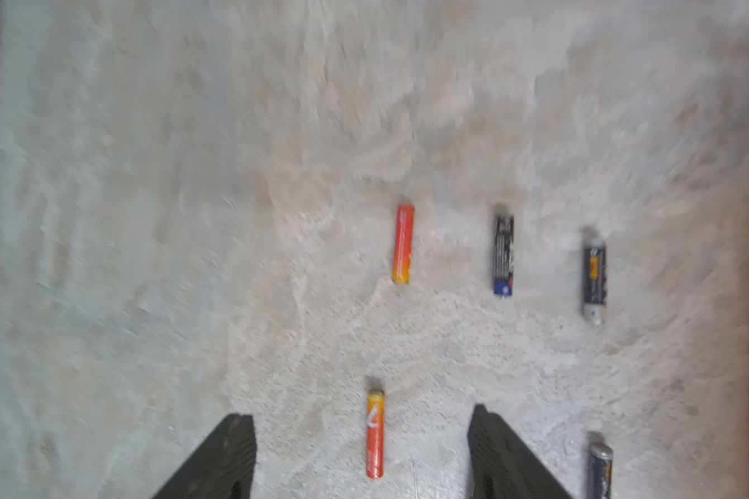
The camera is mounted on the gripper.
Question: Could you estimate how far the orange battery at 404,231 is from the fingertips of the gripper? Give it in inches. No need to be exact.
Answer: 5

